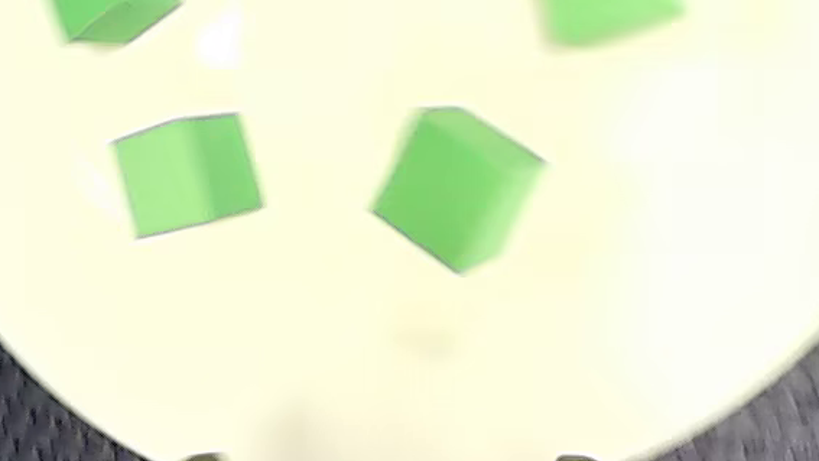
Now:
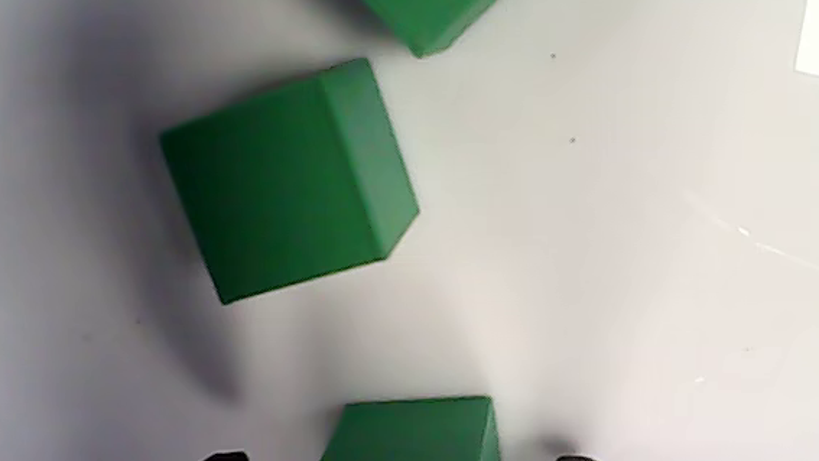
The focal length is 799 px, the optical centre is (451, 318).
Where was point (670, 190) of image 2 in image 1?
[389, 4]
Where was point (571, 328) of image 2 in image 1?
[347, 94]
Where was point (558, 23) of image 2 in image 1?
out of view
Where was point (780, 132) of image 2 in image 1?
out of view
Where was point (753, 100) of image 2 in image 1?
out of view
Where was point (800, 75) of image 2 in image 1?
out of view
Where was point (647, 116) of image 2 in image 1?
out of view
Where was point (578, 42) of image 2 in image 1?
out of view
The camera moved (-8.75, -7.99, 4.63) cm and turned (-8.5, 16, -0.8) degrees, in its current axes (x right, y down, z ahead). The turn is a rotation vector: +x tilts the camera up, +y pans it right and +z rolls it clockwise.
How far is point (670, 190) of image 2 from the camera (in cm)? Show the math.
In image 1: (389, 4)
Lens distortion: too large to triangulate
Estimated depth ~ 10.1 cm
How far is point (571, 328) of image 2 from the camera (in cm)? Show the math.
In image 1: (347, 94)
Lens distortion: too large to triangulate
Estimated depth ~ 11.0 cm
